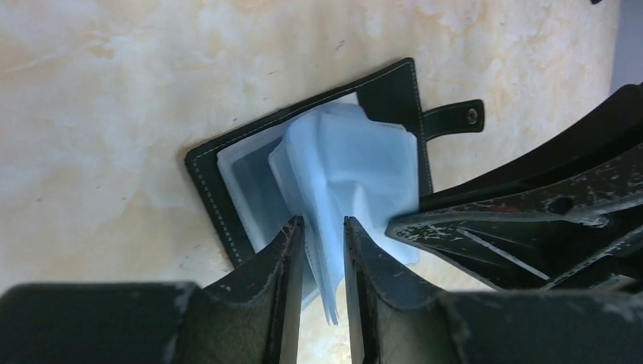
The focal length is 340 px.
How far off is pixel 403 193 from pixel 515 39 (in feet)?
0.822

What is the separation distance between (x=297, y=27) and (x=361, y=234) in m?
0.111

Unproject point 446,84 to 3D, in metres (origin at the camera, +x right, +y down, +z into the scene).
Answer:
(0.095, -0.074, 0.258)

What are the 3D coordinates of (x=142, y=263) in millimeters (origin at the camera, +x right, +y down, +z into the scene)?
(-73, 33, 139)

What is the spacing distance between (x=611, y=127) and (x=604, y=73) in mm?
520

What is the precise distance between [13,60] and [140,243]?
7.4 cm

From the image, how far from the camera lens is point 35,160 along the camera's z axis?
0.114 meters

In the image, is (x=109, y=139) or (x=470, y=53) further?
(x=470, y=53)

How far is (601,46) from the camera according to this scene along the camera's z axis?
1.606ft

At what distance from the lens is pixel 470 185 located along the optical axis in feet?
0.548

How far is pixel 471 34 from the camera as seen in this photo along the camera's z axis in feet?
0.890

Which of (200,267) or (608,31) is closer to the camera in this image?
(200,267)

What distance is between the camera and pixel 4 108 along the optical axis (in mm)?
108

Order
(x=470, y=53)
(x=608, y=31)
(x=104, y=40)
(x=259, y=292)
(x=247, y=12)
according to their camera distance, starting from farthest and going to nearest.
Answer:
1. (x=608, y=31)
2. (x=470, y=53)
3. (x=247, y=12)
4. (x=104, y=40)
5. (x=259, y=292)

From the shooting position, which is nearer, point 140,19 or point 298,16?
point 140,19

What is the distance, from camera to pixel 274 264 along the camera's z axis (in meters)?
0.094

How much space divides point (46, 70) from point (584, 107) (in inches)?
23.29

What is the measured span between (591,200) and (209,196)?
155 mm

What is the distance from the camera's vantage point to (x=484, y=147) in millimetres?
307

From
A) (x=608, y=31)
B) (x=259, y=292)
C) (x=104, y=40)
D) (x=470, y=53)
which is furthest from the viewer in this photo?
(x=608, y=31)

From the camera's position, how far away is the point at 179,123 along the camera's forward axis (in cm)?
14.2

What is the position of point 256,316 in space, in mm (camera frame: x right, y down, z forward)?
(-12, 24, 61)

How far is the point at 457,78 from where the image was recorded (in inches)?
10.47
